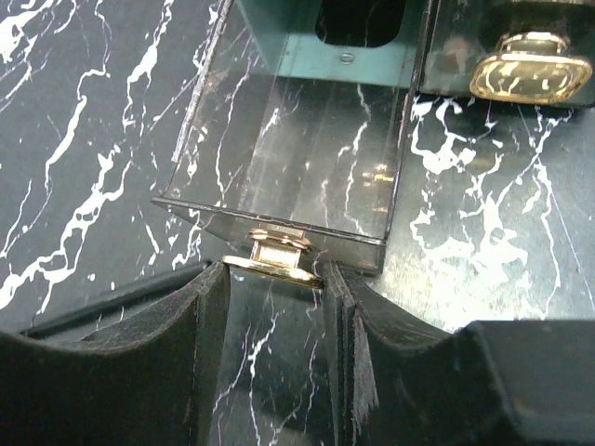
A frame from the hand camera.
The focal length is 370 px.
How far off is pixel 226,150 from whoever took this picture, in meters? Approximately 0.174 meters.
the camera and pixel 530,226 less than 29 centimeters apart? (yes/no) Yes.
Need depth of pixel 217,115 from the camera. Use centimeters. That's 16.0 centimeters.
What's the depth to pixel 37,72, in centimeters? 25.2 centimeters, roughly.
